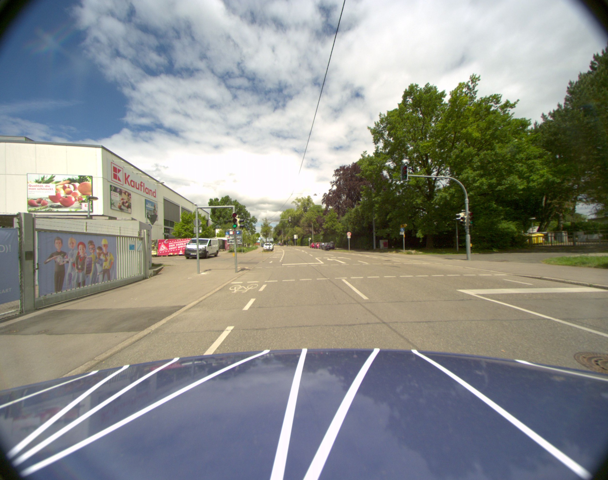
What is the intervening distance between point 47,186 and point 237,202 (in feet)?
166

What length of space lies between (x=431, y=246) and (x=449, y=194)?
26.4 feet

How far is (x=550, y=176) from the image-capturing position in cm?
1570

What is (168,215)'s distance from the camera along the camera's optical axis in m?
36.6

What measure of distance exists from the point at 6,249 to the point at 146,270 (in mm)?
5783

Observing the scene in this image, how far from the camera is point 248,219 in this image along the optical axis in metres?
71.9

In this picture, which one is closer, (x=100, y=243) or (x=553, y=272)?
(x=100, y=243)

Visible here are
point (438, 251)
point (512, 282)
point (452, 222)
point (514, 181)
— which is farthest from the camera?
point (452, 222)

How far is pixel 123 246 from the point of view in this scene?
346 inches

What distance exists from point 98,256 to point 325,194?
48.7 metres

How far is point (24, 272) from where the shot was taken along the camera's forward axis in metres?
5.10

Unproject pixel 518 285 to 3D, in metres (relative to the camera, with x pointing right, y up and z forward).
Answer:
(7.68, -1.54, 7.68)

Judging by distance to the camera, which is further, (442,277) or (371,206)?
(371,206)

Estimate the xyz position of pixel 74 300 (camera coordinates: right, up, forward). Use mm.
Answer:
(-6909, -1727, 6383)

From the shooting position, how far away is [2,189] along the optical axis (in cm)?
1977

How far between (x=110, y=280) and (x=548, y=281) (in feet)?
52.9

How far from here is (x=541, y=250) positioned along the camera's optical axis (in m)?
19.3

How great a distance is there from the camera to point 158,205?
108ft

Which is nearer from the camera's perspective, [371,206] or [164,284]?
[164,284]

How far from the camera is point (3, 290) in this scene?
4.65 metres

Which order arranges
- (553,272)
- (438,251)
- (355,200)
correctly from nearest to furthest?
1. (553,272)
2. (438,251)
3. (355,200)

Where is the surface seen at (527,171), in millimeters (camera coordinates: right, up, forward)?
(17285, 5520, 16595)

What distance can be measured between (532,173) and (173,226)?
41.6 meters
